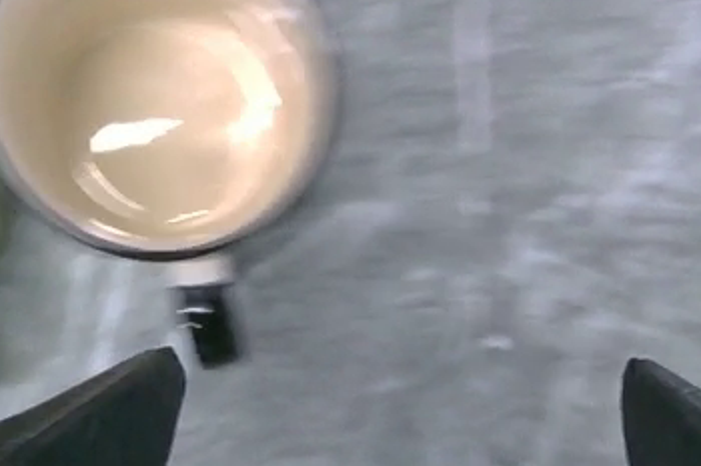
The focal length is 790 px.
From the camera's perspective, should a hand pushing the cream mug sideways toward the gripper start on its right or left side?
left
Facing the lens head-on, would the cream mug be off to your right or left?
right
